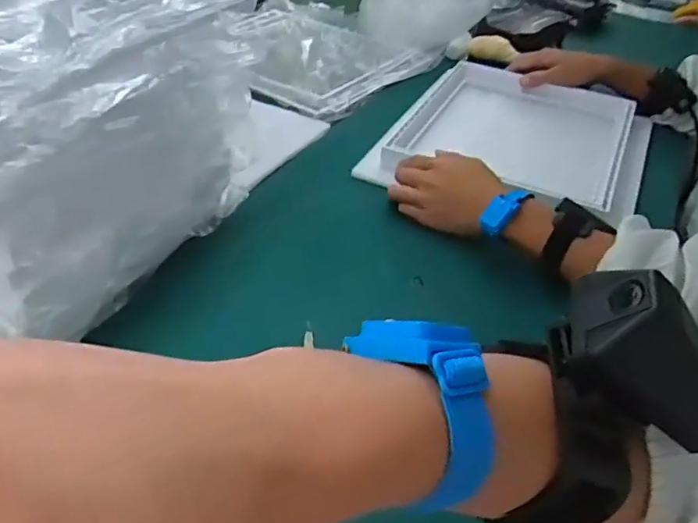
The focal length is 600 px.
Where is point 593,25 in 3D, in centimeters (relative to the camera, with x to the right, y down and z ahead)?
(42.9, -41.4, 105.2)

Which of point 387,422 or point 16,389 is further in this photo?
point 387,422

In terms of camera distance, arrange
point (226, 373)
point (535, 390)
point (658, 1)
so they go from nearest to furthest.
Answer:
point (226, 373) < point (535, 390) < point (658, 1)

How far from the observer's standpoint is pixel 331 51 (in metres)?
0.95

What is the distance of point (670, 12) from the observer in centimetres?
122.3

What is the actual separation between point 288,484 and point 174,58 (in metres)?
0.41

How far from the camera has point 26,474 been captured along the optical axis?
0.10m

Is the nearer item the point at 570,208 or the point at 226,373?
the point at 226,373

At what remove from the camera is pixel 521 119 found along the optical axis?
2.777 ft

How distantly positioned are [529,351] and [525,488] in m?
0.05

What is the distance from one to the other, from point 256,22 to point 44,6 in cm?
74.6

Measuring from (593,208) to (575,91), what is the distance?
11.11 inches

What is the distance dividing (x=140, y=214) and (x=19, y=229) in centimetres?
11.8

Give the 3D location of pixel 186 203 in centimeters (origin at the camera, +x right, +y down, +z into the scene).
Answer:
(-14.9, -5.4, 55.3)

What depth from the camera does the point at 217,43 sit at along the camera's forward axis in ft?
1.68

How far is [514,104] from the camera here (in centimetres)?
86.1

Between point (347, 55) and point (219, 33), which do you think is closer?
point (219, 33)

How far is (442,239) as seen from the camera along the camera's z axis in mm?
626

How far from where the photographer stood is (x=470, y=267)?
1.923 ft

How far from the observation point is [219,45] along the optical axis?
0.51 metres

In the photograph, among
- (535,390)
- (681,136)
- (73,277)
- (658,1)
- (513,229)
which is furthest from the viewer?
(658,1)

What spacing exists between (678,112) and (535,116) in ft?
0.58

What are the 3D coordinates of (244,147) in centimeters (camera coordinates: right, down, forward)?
(-10.6, -11.6, 61.1)
